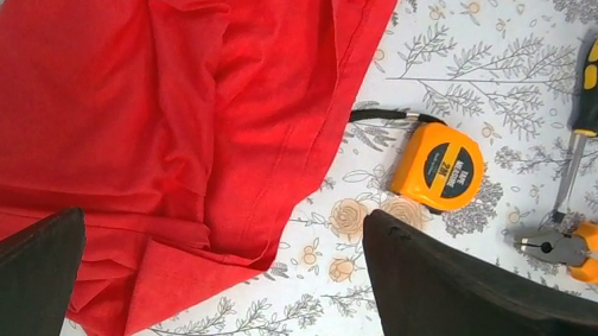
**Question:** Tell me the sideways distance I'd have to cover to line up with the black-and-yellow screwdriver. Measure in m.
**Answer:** Right by 0.285 m.

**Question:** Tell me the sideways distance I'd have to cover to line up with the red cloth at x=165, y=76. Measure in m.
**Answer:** Left by 0.037 m.

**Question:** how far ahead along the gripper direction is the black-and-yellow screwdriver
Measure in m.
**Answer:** 0.169 m.

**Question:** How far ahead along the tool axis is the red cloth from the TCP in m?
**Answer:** 0.137 m.

